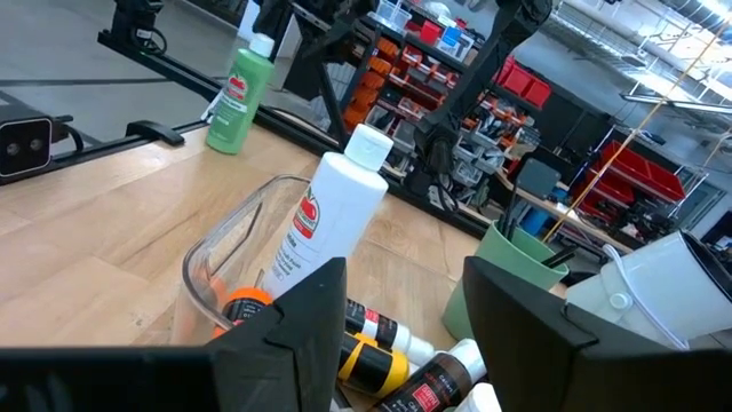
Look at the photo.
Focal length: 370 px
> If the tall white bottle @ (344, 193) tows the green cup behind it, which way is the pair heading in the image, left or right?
left
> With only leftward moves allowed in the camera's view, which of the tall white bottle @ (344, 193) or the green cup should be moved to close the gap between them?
the green cup
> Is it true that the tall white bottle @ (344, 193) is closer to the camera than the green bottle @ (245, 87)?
yes
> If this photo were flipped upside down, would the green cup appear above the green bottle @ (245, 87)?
yes
